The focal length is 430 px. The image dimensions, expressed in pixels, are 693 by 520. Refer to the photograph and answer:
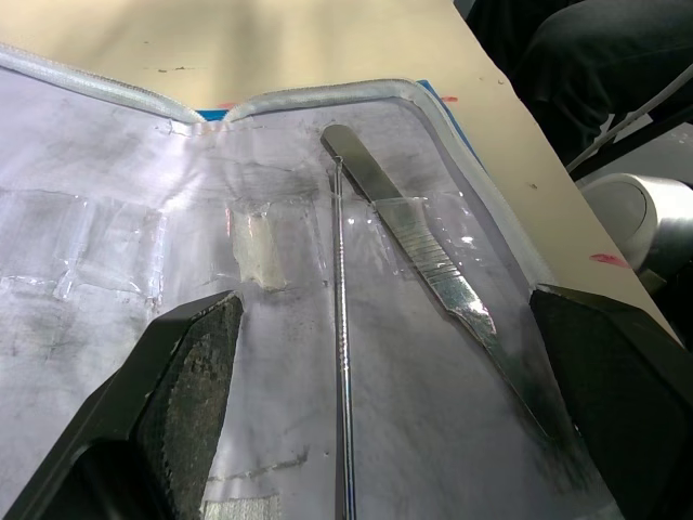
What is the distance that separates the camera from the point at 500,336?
98 millimetres

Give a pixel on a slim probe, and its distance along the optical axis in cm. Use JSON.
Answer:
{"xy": [341, 337], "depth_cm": 9.8}

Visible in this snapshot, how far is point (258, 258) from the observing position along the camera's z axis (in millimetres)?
110

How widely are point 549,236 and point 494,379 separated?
0.054 metres

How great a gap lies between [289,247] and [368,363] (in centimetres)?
3.8

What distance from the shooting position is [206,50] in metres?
0.216

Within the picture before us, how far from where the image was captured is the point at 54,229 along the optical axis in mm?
105

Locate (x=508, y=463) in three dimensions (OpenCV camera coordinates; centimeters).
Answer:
(3.0, 3.9, 8.0)

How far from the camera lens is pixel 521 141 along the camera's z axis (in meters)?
0.157

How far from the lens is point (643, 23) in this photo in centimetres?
63.8

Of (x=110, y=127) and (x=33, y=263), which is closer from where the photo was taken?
(x=33, y=263)

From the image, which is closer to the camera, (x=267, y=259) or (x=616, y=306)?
(x=616, y=306)

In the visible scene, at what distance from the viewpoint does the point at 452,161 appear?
5.50 inches

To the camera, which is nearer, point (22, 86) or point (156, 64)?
point (22, 86)

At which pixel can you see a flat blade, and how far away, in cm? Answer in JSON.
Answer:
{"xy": [433, 270], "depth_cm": 11.0}

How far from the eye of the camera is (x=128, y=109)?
0.479 feet

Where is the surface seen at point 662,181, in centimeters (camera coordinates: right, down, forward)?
(21.4, -5.1, 28.9)

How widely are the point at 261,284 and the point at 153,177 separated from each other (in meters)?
0.051

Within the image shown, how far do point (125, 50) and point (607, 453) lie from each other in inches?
10.12
